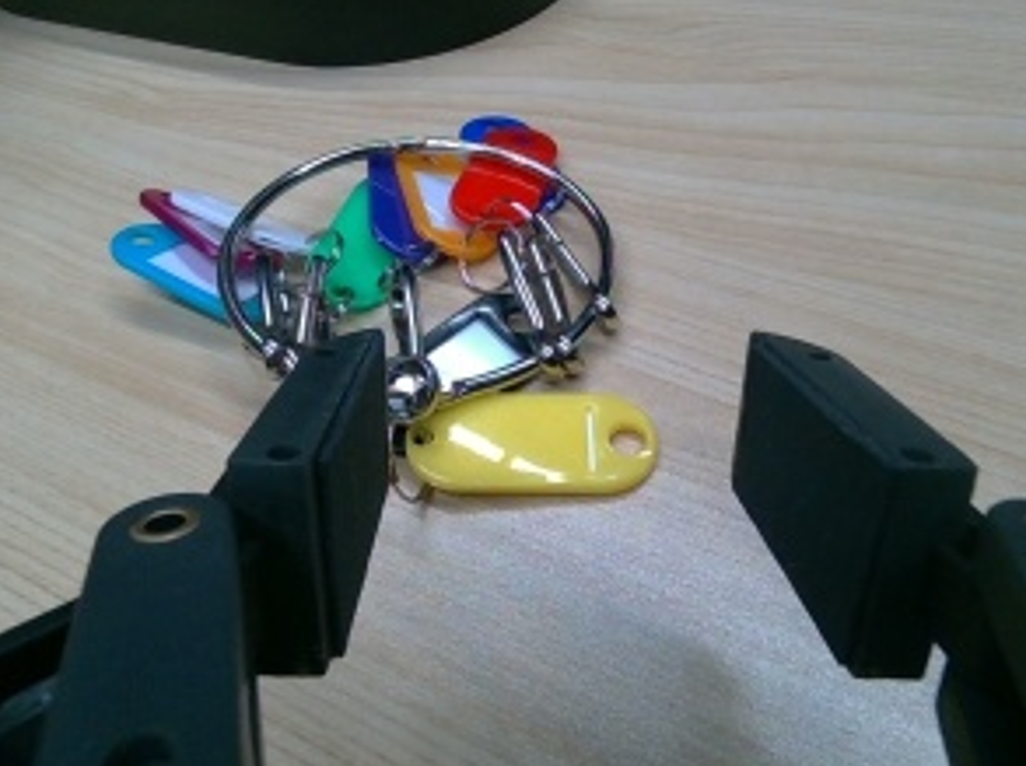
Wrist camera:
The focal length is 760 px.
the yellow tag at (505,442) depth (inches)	6
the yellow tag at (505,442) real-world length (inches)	2
